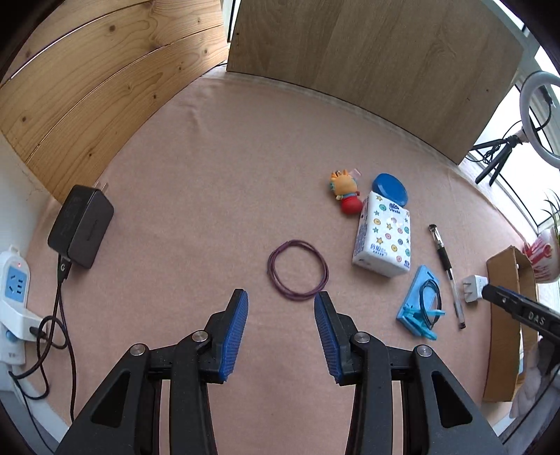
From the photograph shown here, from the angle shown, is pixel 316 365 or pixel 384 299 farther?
pixel 384 299

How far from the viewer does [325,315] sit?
0.314ft

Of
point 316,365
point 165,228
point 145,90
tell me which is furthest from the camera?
point 145,90

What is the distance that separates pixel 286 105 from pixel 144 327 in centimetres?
33.5

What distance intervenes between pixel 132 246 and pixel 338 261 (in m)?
0.188

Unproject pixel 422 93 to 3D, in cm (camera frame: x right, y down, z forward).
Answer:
(27.2, -27.7, 27.7)

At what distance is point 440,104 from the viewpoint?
27.7 centimetres

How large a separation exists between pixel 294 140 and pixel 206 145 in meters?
0.108

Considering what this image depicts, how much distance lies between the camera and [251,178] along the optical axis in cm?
21.3

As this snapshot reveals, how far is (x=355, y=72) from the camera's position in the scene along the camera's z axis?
0.289 meters

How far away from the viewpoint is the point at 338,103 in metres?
0.331

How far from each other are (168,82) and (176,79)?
23 mm

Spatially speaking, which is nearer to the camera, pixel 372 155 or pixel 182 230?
pixel 182 230

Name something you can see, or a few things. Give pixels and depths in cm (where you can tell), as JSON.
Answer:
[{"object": "pink cloth", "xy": [210, 168], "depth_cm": 20.9}, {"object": "purple hair band", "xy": [298, 270]}, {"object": "cardboard box", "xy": [507, 280]}]

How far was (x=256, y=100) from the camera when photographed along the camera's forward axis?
11.04 inches

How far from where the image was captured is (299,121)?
0.272 meters

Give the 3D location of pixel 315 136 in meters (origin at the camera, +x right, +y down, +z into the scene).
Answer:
(0.047, -0.136, 0.264)

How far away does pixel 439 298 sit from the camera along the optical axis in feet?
0.630
